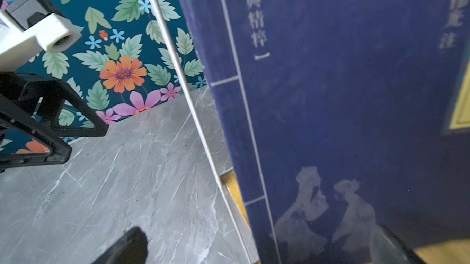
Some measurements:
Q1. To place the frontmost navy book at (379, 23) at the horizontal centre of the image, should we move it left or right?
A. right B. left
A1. B.

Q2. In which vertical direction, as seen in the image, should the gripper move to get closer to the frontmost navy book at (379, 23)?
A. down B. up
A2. B.

